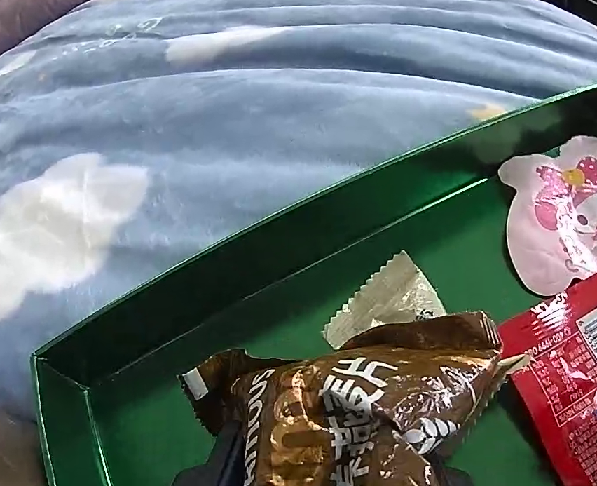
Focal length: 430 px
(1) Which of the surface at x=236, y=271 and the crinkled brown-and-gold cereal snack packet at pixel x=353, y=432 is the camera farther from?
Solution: The surface at x=236, y=271.
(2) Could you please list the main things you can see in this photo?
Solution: I can see a shiny tray holding a brown snack packet, a small pale wrapper, a red packet and a pink cartoon-character item, all beside a soft blanket with cloud shapes.
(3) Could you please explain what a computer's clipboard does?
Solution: It temporarily stores copied or cut content so that it can be pasted somewhere else.
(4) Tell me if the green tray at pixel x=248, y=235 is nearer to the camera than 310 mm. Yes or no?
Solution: Yes.
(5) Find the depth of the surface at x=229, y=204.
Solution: 196 mm.
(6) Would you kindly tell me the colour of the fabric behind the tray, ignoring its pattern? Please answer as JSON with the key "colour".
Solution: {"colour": "blue"}
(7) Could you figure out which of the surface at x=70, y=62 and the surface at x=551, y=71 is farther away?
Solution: The surface at x=70, y=62.
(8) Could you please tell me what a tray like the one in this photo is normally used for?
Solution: It is normally used for holding or carrying small items together.
